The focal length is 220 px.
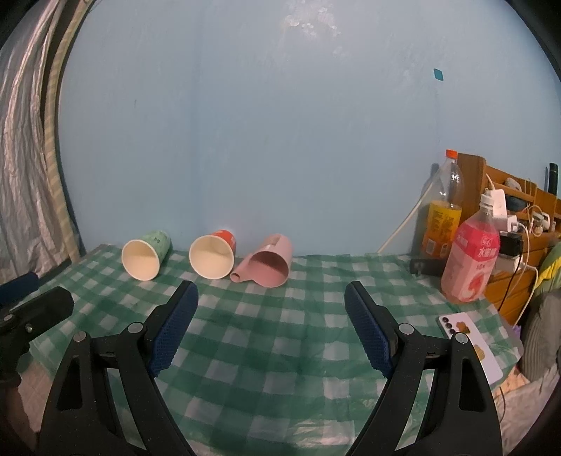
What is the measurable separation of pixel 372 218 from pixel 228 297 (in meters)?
0.34

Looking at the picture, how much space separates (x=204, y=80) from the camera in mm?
362

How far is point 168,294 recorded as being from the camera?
1.106 feet

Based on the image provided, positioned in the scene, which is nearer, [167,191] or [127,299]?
[127,299]

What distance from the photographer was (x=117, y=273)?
378mm

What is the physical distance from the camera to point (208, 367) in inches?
8.25

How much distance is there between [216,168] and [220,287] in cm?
23.8

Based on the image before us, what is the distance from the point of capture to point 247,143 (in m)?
0.41

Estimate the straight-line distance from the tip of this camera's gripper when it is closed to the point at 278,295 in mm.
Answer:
235

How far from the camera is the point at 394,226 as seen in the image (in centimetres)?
45.0

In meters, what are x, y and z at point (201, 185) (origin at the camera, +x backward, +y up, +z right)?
(-0.446, 0.092, -0.152)

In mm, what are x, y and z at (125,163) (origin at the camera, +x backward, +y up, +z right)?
(-433, 160, -367)

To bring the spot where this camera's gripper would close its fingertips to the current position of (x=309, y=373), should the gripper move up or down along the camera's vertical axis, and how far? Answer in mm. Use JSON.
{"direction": "down", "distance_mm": 131}

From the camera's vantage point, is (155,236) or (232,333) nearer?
(232,333)

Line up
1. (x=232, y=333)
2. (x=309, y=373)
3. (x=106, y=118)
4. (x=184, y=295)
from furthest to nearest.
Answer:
1. (x=106, y=118)
2. (x=232, y=333)
3. (x=309, y=373)
4. (x=184, y=295)

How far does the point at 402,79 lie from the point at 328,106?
0.654 feet

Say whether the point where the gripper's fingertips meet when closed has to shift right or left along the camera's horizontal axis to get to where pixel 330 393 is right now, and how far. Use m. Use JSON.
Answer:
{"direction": "right", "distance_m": 0.061}

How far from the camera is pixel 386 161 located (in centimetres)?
40.1

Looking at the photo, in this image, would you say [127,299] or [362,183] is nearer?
[127,299]

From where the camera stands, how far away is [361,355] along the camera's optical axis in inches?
8.71

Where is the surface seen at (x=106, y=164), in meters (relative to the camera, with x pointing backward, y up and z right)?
(-0.435, 0.169, -0.443)

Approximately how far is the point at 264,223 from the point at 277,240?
0.254ft

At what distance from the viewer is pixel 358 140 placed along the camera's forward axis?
1.285 feet

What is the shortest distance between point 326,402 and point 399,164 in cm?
45.4

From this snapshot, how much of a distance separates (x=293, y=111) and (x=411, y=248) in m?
0.42

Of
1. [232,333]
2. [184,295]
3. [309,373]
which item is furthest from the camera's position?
[232,333]

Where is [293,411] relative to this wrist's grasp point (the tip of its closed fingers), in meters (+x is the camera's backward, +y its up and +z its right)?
(-0.029, -0.147, 0.021)
